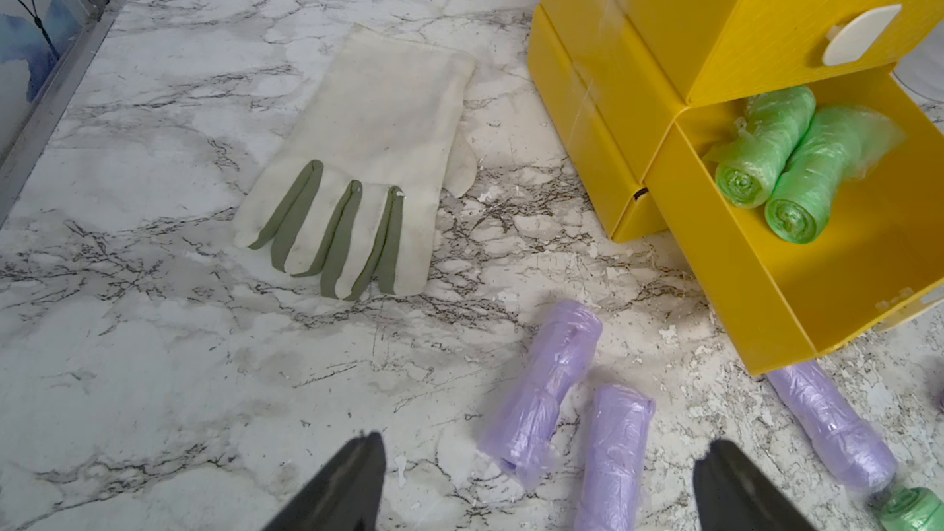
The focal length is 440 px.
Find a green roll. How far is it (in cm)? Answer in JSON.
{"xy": [777, 115], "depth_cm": 30.2}
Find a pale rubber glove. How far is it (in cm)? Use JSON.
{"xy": [342, 198], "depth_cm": 34.8}
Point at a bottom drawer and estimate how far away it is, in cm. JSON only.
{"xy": [919, 220], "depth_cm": 32.0}
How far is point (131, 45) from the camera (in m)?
0.411
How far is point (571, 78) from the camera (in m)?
0.365
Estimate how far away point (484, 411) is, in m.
0.296
